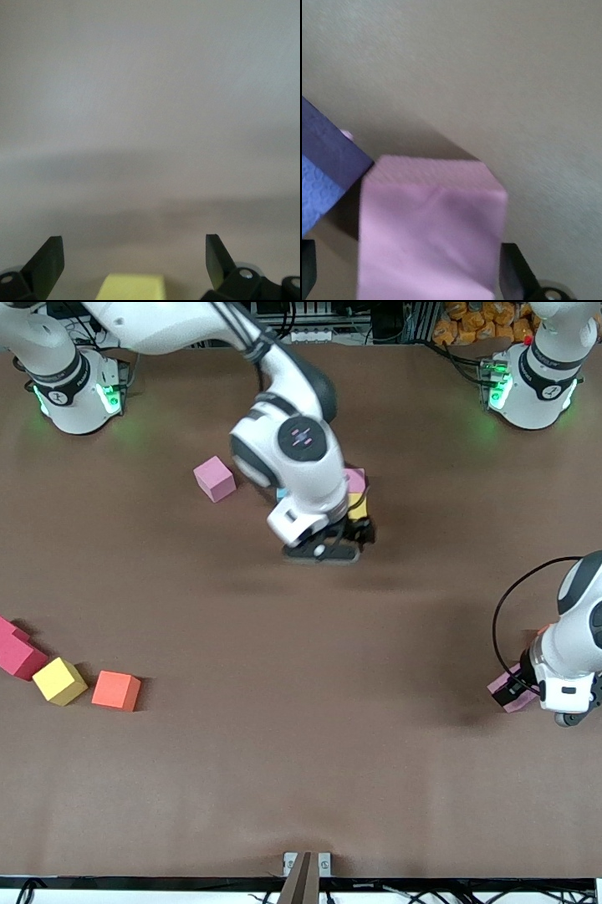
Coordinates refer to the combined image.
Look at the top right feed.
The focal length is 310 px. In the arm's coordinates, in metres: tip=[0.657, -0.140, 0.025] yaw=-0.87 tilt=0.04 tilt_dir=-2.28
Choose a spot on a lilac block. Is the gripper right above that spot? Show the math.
Lilac block: at (430, 245)
Where the gripper would land: (408, 258)
Offset right in the image ≈ 0.012 m
Offset up in the image ≈ 0.022 m
Image right, in the arm's axes = (cos(yaw), sin(yaw)) = (cos(-0.87), sin(-0.87)) = (0.645, -0.764)
Image up, in the arm's axes = (-sin(yaw), cos(yaw)) = (0.764, 0.645)
Move = offset right * image right + offset up * image up = 0.012 * (0.645, -0.764) + 0.022 * (0.764, 0.645) = (0.025, 0.005) m
Target = tip + move = (0.657, -0.140) + (0.025, 0.005) = (0.682, -0.135) m
Length of the move = sqrt(0.025^2 + 0.005^2) = 0.025 m
Lined up (within 0.02 m)? 0.025 >= 0.02, so no
